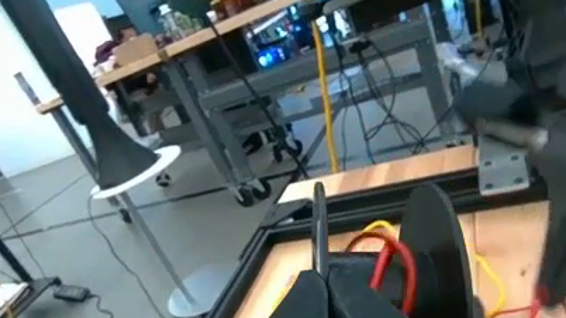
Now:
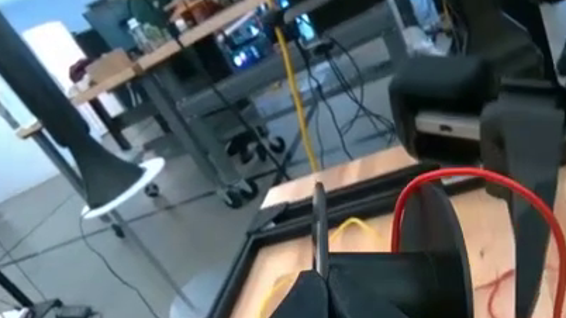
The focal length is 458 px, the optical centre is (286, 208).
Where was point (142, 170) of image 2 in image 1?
[157, 157]
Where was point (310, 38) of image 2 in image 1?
[346, 35]
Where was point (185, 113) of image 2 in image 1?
[205, 105]
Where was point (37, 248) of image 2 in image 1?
[43, 224]
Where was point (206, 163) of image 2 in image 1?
[221, 158]
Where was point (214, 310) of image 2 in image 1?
[219, 305]
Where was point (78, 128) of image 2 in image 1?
[98, 107]
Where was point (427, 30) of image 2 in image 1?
[458, 48]
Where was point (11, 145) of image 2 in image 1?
[30, 119]
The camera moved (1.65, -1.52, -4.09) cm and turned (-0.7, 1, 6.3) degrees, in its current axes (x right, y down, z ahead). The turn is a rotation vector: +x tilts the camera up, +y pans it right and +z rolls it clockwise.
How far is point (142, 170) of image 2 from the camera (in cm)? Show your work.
Match in image 1: (157, 157)
Lens distortion: small
Without the rotation = (157, 157) rotated by (0.7, -1, -6.3) degrees = (143, 166)
Shift in y = 166 - 170 = -4 px, too small to triangulate
Depth by eye ≈ 184.0 cm
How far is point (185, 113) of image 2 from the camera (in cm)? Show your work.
Match in image 1: (205, 105)
Lens distortion: small
Without the rotation = (205, 105) rotated by (0.7, -1, -6.3) degrees = (185, 109)
Shift in y = 109 - 113 = -4 px, too small to triangulate
Depth by eye ≈ 246.1 cm
